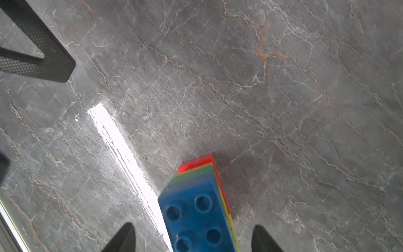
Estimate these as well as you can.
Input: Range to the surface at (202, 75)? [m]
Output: Looking through the camera, the surface at (202, 75) is about 0.187 m away.
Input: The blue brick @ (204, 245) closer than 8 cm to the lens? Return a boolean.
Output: False
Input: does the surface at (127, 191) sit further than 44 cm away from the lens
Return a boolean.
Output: False
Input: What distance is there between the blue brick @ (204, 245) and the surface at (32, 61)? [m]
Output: Taking depth into account, the blue brick @ (204, 245) and the surface at (32, 61) are 0.133 m apart.
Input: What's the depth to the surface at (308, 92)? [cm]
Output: The distance from the camera to the surface at (308, 92) is 18.6 cm.
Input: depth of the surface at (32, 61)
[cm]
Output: Along the camera's viewing axis, the surface at (32, 61) is 10.6 cm out.
